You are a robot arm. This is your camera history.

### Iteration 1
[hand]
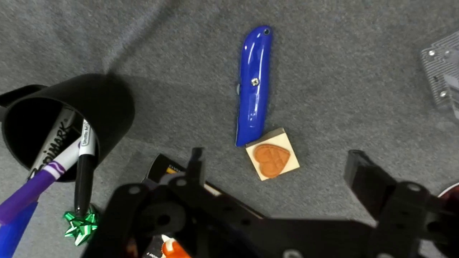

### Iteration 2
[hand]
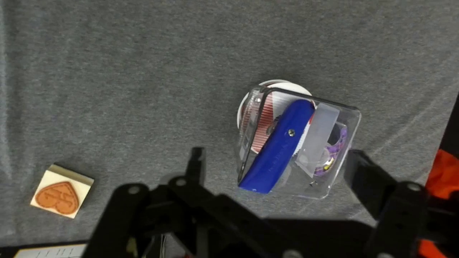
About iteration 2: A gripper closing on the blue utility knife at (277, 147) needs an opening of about 3.1 centimeters.
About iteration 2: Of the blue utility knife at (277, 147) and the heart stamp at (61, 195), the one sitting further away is the heart stamp.
